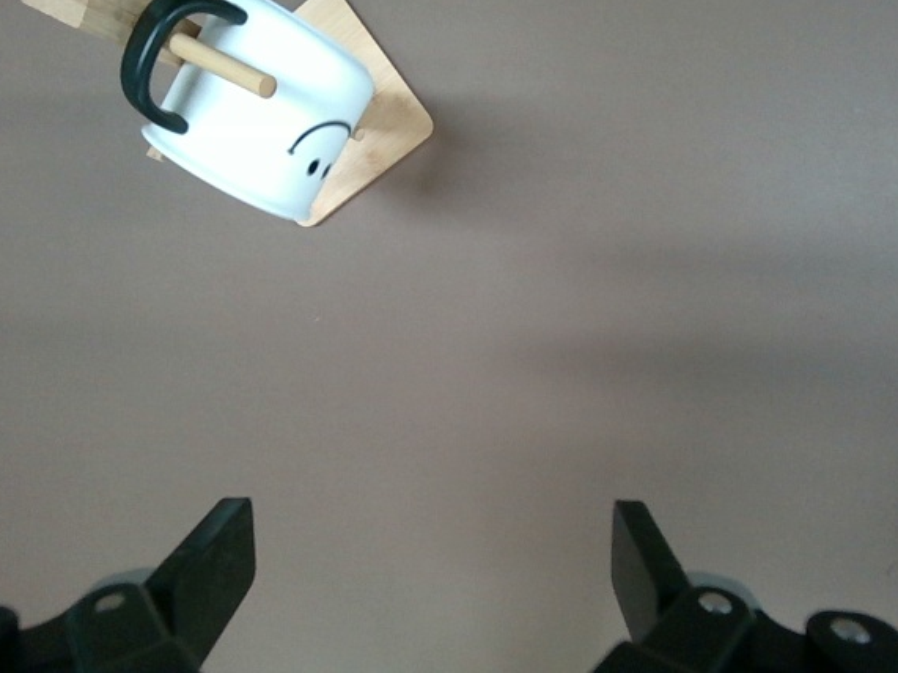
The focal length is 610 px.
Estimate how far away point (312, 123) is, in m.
0.291
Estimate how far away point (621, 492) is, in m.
0.613
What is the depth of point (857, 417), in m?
0.586
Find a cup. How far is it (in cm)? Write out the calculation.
Position in the image: (269, 153)
Opposite edges: (194, 173), (281, 8)
Size in pixels = sqrt((281 - 194)**2 + (173 - 8)**2) = 187 px
Actual size ~ 8.6 cm
Depth = focal length * actual size / size in pixels = 610 * 8.6 / 187 = 28.1 cm
